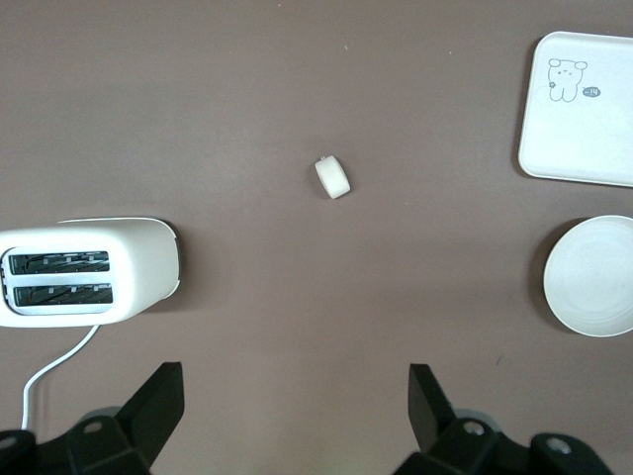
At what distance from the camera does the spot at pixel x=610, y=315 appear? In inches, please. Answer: 25.0 inches.
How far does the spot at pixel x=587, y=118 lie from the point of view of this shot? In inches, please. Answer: 23.7 inches.
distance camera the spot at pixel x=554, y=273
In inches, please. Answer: 24.7 inches.
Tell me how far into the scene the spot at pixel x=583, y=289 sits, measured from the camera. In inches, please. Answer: 24.9 inches.
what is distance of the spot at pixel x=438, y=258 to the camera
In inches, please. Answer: 25.0 inches.
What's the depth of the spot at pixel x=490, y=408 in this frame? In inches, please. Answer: 26.1 inches.
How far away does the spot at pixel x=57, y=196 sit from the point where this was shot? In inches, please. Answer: 24.7 inches.
